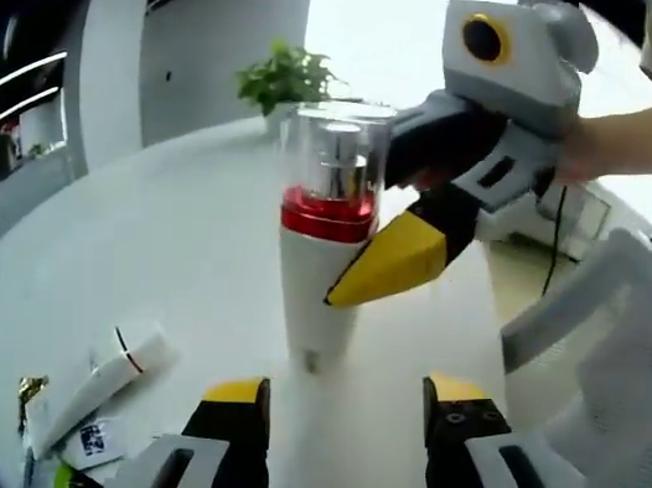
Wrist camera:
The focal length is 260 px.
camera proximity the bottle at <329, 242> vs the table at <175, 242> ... bottle
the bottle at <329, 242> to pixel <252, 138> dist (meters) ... 0.874
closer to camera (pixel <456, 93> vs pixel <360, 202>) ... pixel <360, 202>
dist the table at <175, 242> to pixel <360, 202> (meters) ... 0.287
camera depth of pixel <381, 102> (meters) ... 1.871
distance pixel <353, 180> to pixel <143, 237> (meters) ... 0.340
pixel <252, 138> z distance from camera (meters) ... 0.845
